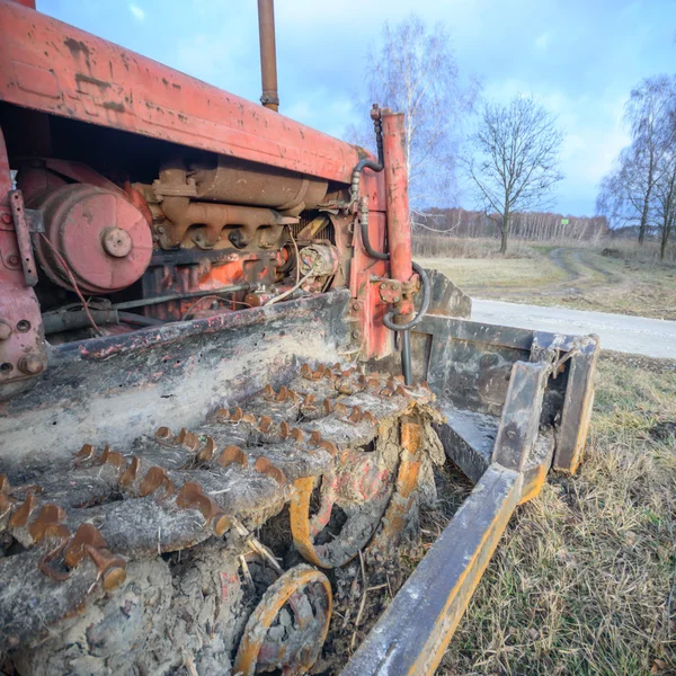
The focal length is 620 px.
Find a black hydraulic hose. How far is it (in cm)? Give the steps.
Pixel: (423, 304)
Edge pixels: (398, 330), (428, 277)
Size in the image = √((428 − 398)² + (330 − 277)²) = 61 px
Physical size ≈ 22.0 cm
Depth = focal length × physical size ÷ size in the image = 620 × 22.0 ÷ 61 = 223.6 cm
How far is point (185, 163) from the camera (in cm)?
172.4
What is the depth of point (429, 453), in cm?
192.3
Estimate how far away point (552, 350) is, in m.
2.095
